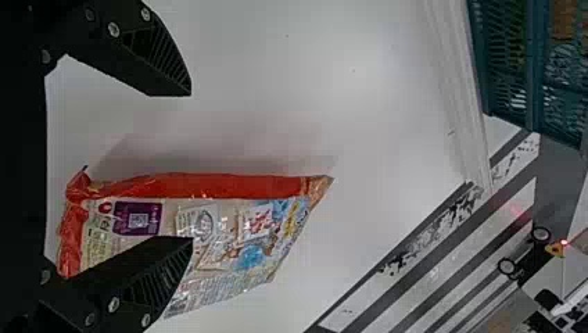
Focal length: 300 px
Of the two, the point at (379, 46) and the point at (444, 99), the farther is the point at (444, 99).
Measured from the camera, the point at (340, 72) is 29.0 centimetres away.
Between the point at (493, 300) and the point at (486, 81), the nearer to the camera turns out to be the point at (486, 81).
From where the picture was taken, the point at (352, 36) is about 27.7 centimetres away.
